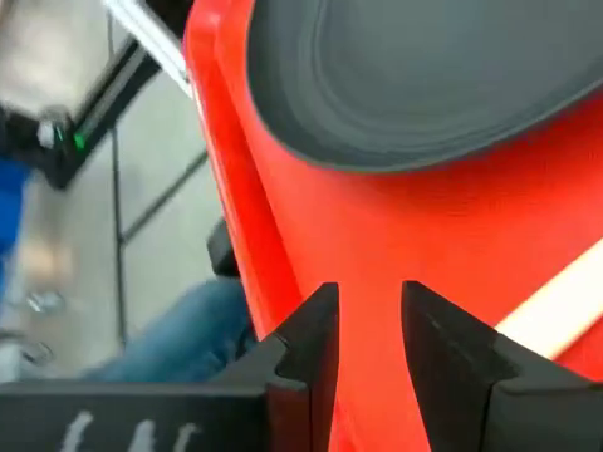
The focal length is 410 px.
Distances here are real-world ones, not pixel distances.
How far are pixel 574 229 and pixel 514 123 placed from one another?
0.043 metres

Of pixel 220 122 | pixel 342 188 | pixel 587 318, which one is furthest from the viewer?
pixel 220 122

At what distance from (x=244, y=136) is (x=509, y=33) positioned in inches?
7.17

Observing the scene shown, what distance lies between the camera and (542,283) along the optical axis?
139 millimetres

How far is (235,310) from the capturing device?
0.243 metres

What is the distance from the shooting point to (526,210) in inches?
5.87

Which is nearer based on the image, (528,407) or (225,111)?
(528,407)

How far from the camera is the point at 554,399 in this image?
4.2cm

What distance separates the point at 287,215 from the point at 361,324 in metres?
0.084

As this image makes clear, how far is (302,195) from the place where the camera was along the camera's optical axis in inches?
9.27

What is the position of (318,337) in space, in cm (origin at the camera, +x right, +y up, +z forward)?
(0.3, -2.0, 7.2)

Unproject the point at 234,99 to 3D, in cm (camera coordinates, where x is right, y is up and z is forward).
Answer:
(-5.1, 9.7, 31.5)

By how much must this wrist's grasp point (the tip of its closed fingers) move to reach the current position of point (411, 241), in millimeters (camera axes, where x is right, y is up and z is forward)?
(32, 12, 71)

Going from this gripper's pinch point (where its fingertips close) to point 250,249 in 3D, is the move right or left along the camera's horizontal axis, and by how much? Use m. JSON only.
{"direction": "left", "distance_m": 0.047}

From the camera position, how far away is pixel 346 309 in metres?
0.195

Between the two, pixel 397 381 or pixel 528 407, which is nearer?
pixel 528 407

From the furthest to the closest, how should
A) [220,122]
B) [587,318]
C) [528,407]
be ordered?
[220,122]
[587,318]
[528,407]

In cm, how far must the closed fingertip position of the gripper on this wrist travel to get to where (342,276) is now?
9.3

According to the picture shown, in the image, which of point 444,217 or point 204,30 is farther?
point 204,30

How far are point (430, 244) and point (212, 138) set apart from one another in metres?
0.176

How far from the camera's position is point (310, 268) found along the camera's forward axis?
0.218 meters

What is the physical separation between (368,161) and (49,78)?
144.67 inches

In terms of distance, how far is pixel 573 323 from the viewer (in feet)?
0.424

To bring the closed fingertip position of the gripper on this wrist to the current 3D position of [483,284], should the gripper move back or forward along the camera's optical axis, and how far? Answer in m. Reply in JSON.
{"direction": "forward", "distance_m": 0.045}

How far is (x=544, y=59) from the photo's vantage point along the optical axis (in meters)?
0.155

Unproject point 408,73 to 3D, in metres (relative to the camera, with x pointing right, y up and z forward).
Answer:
(0.054, 0.076, 0.197)

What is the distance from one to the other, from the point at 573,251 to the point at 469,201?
0.145 feet
